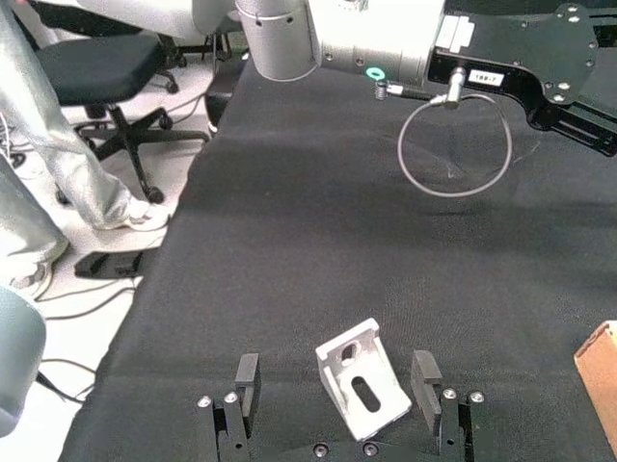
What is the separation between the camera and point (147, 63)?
4.213ft

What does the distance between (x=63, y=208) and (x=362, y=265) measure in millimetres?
1624

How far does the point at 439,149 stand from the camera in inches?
14.29

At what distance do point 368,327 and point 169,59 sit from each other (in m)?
1.52

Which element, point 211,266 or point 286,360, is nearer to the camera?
point 286,360

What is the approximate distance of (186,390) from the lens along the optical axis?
22.4 centimetres

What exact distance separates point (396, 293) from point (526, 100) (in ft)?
0.50

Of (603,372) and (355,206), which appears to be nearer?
(603,372)

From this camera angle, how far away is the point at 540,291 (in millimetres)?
251

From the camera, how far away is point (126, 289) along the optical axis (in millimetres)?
1215

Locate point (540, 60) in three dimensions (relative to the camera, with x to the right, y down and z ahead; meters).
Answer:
(0.144, -0.107, 0.233)

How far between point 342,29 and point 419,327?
20.2 centimetres

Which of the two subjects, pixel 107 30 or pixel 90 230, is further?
pixel 107 30

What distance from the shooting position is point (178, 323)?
25.6 centimetres

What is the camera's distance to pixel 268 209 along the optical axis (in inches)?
12.85

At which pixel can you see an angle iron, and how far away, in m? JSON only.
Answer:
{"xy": [362, 389], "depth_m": 0.212}

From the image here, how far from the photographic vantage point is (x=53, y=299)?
3.969 ft

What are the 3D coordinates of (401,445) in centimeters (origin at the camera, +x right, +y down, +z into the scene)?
(4.8, 11.0, 19.5)
